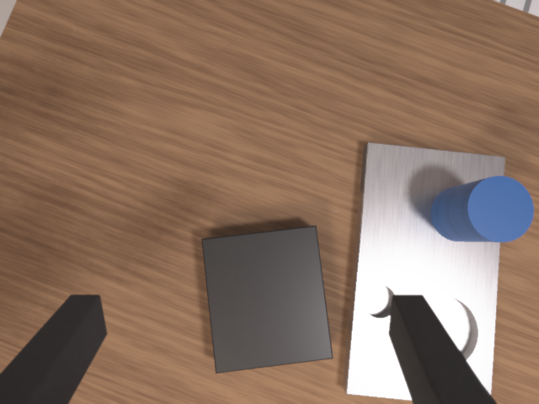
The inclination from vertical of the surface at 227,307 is 90°.
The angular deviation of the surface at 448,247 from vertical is 90°.
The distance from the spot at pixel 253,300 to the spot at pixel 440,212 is 11.8 centimetres.
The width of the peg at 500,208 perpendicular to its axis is 3.3 centimetres.
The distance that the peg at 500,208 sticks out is 4.8 centimetres.
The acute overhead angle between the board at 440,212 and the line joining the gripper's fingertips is 84°.
